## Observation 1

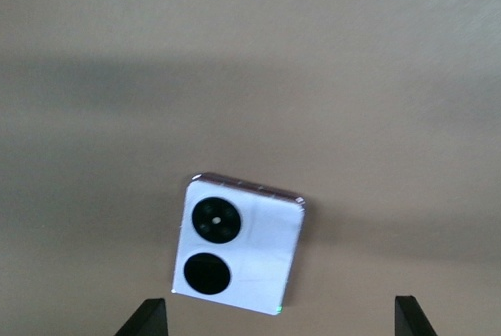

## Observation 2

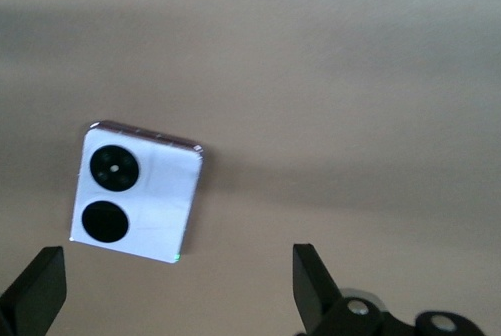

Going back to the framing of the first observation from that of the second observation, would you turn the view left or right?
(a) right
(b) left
b

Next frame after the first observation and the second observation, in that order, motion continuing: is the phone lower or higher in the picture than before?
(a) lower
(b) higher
b

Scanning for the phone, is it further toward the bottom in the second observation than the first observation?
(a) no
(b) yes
a

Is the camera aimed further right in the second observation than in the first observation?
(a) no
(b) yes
b

